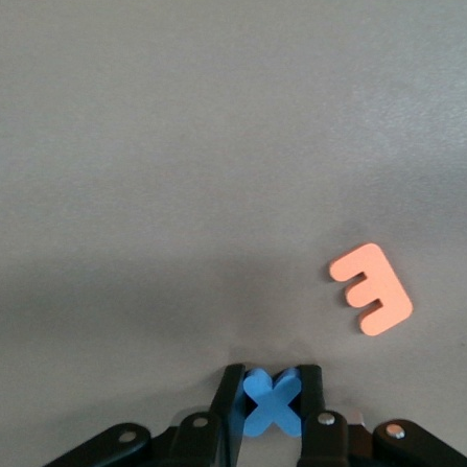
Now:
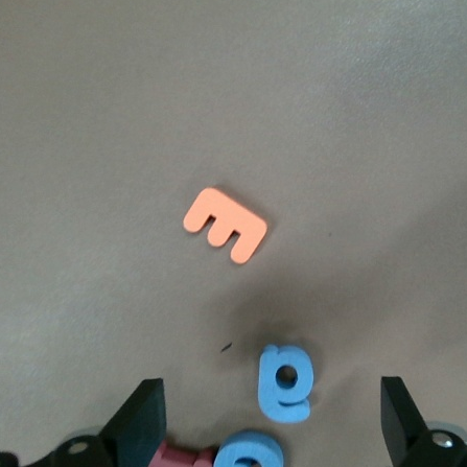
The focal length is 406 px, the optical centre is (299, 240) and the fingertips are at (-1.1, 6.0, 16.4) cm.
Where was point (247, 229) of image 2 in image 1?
[391, 304]
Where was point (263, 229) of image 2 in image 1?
[407, 312]
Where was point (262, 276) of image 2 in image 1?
[382, 359]
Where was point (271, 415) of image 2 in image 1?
out of view
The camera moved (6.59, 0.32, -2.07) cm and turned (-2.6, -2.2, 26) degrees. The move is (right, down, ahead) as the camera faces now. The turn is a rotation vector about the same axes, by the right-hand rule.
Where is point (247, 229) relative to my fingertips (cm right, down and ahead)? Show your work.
In image 1: (391, 304)
Lens distortion: small
Without the rotation = (391, 304) rotated by (2.6, 2.2, -26) degrees = (422, 236)
Shift in x = 422 - 247 = 175 px
Pixels from centre = 422 - 299 = 123 px
Depth = (focal length × move right - pixels from centre × move ahead) / shift = (406 × 6.59 - 123 × (-2.07)) / 175 = (2675.54 - (-254.61)) / 175 = 2930.15 / 175 = 16.7 cm
Right of the camera = (x - centre x) × depth / focal length = (247 - 299) × 16.7 / 406 = -2.1 cm
Down from the camera = (y - centre y) × depth / focal length = (229 - 240) × 16.7 / 406 = -0.5 cm
Offset = (right, down, depth) - fingertips = (-2.1, -0.5, 16.7) - (-1.1, 6.0, 16.4) = (-1.0, -6.5, 0.3) cm
Between the fingers? no
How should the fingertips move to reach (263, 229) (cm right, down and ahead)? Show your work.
In image 1: (407, 312)
Lens distortion: small
Without the rotation = (407, 312) rotated by (2.6, 2.2, -26) degrees = (440, 236)
Shift in x = 440 - 263 = 177 px
Pixels from centre = 440 - 299 = 141 px
Depth = (focal length × move right - pixels from centre × move ahead) / shift = (406 × 6.59 - 141 × (-2.07)) / 177 = (2675.54 - (-291.87)) / 177 = 2967.41 / 177 = 16.8 cm
Right of the camera = (x - centre x) × depth / focal length = (263 - 299) × 16.8 / 406 = -1.5 cm
Down from the camera = (y - centre y) × depth / focal length = (229 - 240) × 16.8 / 406 = -0.5 cm
Offset = (right, down, depth) - fingertips = (-1.5, -0.5, 16.8) - (-1.1, 6.0, 16.4) = (-0.4, -6.5, 0.4) cm
Between the fingers? no
